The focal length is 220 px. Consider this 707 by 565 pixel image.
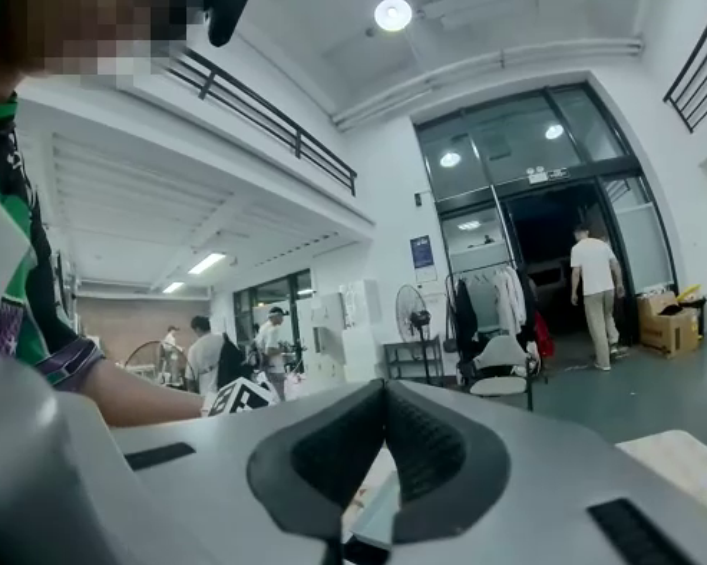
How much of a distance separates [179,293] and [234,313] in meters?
3.791

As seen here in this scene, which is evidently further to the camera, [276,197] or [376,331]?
[376,331]

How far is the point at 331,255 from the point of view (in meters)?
9.334

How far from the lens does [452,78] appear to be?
6428 mm

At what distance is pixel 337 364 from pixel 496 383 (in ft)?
18.937

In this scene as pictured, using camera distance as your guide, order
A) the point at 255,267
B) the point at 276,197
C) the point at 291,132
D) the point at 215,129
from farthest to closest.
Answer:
the point at 255,267 > the point at 291,132 > the point at 276,197 > the point at 215,129

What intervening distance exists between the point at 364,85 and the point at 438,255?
9350mm

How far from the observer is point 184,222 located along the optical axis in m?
6.371

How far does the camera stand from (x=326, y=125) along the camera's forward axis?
330.69 inches

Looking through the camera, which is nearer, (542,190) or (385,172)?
(542,190)

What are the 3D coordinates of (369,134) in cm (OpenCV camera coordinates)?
(62.3, -703.9, 893.5)

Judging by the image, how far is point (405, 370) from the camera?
7.140m

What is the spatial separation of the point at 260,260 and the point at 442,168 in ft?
32.003

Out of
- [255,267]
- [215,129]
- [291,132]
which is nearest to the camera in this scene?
[215,129]

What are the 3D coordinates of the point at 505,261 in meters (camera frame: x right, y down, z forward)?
(5.024, -0.667, 6.102)

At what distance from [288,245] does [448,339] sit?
7705 mm

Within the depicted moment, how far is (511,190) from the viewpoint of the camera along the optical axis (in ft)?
20.378

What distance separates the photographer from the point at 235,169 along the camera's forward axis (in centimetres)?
327.1

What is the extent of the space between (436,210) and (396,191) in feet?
5.845

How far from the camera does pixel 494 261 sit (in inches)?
249.31

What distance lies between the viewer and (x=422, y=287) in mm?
7106

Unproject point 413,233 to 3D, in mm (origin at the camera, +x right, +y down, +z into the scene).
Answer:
(2159, -1790, 7430)
